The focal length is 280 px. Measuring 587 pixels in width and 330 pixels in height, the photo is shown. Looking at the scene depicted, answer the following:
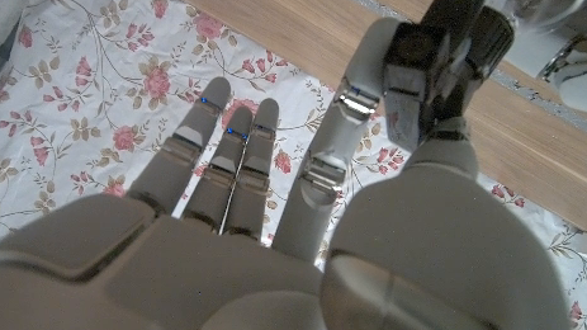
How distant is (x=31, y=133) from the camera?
1.770 ft

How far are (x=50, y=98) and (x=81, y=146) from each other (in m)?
0.109

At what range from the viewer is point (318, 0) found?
0.371 metres

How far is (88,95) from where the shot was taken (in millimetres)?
557

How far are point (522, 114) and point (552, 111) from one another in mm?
33

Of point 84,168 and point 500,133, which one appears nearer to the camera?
point 500,133

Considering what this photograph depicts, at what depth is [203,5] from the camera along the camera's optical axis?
0.538m

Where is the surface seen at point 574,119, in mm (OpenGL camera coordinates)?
(319, 47, -356)

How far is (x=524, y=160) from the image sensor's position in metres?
0.504

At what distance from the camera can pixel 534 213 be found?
65.4 cm

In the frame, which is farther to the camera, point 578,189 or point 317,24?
point 578,189

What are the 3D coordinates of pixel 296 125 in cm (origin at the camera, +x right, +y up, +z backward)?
(0.2, 7.8, -60.3)

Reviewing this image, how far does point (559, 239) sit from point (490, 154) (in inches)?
11.72

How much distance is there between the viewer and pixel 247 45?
0.589 m

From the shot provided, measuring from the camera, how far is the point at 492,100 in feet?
1.300

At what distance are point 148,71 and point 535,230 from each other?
0.882m

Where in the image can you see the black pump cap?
[454,10]
